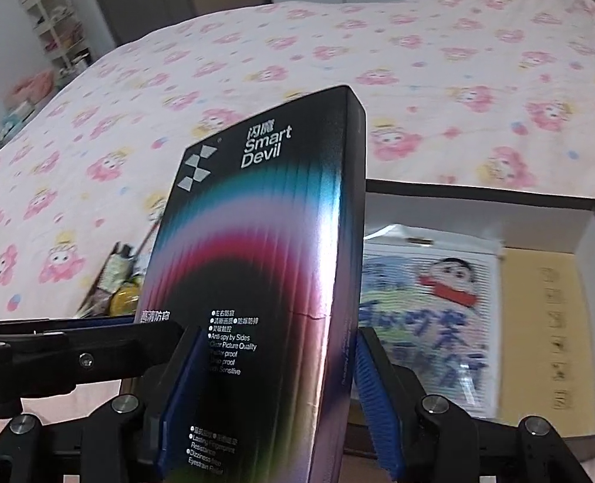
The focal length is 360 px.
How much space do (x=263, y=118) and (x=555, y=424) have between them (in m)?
0.336

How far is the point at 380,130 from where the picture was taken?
0.542 meters

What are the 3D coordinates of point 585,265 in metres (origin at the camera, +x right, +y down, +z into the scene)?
(0.319, 0.027, 0.305)

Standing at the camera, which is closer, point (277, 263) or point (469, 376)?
point (277, 263)

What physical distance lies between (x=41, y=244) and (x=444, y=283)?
1.965ft

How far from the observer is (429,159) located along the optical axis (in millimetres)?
488

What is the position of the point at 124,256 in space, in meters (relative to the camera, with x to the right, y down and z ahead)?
(-0.227, 0.020, 0.437)

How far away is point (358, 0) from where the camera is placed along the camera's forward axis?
157.4 cm

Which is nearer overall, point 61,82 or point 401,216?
point 401,216

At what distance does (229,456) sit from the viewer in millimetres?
97

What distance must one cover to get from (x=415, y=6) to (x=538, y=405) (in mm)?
1109

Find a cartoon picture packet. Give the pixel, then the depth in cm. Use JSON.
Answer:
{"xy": [430, 309], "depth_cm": 31.2}

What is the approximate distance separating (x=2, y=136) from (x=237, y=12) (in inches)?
64.79

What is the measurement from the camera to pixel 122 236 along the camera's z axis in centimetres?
49.2

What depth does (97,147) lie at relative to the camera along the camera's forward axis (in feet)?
2.182

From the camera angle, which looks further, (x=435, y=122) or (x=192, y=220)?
(x=435, y=122)

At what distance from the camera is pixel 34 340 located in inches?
3.18

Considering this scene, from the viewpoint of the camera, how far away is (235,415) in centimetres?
10.2
